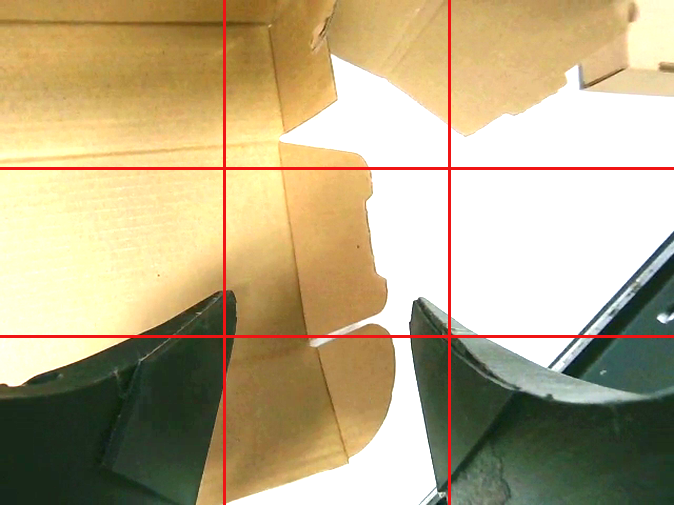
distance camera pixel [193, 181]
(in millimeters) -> 167 millimeters
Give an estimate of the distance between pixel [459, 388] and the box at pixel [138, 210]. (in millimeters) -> 135 millimeters
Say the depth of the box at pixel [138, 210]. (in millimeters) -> 161 millimeters
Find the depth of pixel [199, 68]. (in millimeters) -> 168 millimeters
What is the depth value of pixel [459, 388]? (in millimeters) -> 88 millimeters
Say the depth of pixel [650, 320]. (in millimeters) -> 243 millimeters
